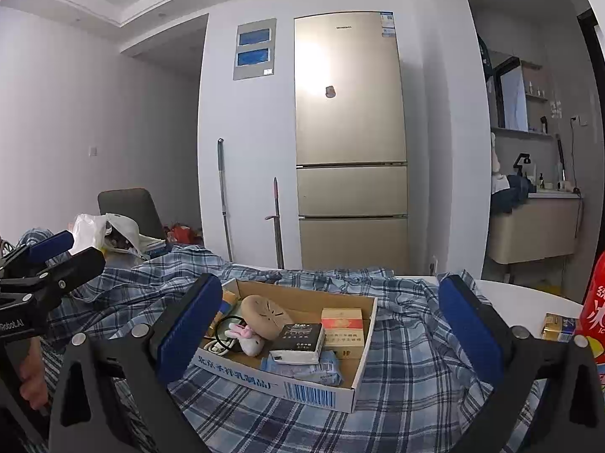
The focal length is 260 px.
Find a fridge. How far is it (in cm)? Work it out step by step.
Position in the image: (351, 139)
Edge pixels: (296, 145), (405, 142)
Size in the image = √((405 − 296)² + (145 − 142)²) = 109 px
True size ≈ 51.5 cm
Distance = focal length × true size ÷ size in the image = 260 × 51.5 ÷ 109 = 122.8 cm
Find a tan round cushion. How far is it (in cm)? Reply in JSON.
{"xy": [262, 313], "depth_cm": 29.5}
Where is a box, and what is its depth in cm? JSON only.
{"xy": [344, 329], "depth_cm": 29.7}
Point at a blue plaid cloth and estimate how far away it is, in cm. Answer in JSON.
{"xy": [421, 393], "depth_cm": 19.6}
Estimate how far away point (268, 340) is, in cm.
30.0
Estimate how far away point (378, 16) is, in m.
1.07
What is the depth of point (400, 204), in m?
1.19
